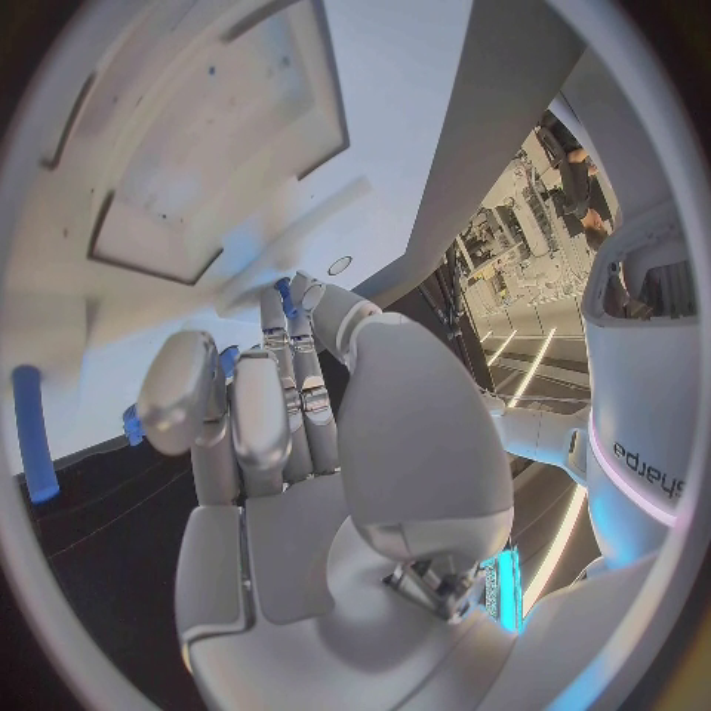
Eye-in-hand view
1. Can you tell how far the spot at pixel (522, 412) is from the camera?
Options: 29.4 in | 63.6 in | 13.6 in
13.6 in
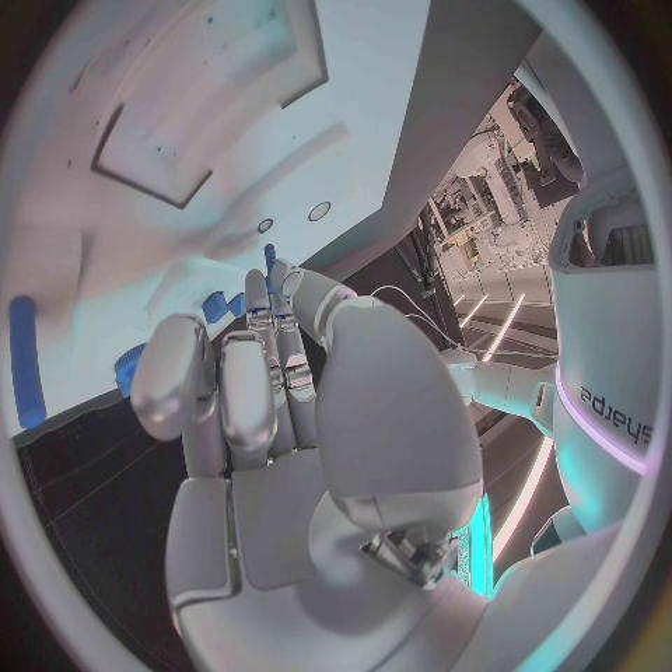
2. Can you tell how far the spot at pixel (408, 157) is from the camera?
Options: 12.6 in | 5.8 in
5.8 in
